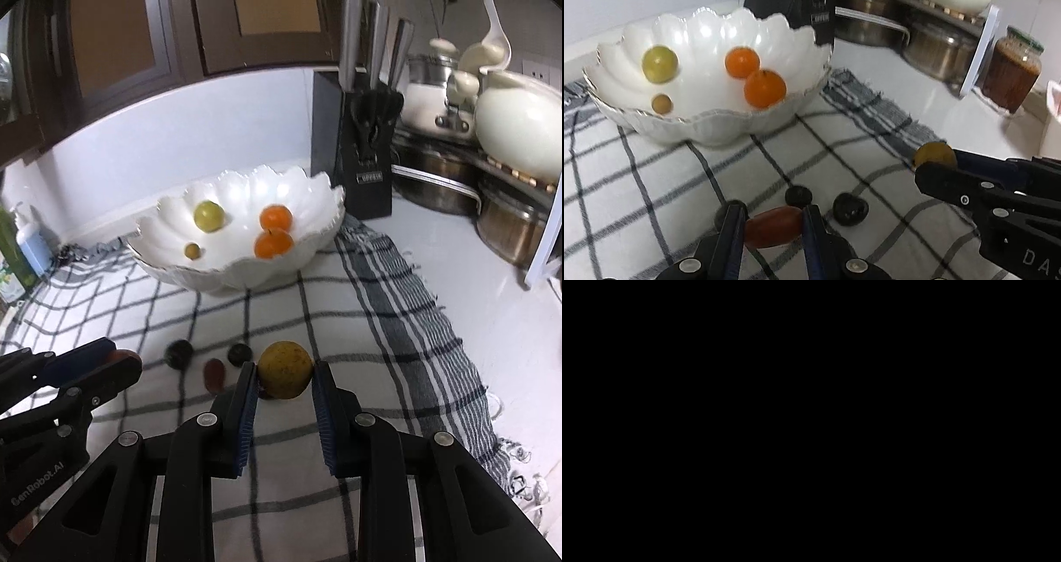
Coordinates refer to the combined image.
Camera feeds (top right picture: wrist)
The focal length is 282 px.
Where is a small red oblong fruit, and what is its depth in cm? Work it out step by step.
Location: (774, 227)
Opposite edges: (769, 209), (777, 246)
Apparent size = √((777 - 769)² + (246 - 209)²) = 38 px
Real size ≈ 1.7 cm
Distance = focal length × real size / apparent size = 282 × 1.7 / 38 = 12.6 cm
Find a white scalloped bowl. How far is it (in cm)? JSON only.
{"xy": [708, 124], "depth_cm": 21.0}
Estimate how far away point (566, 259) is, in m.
0.167
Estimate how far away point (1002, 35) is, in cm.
35.9
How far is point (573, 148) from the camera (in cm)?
25.7
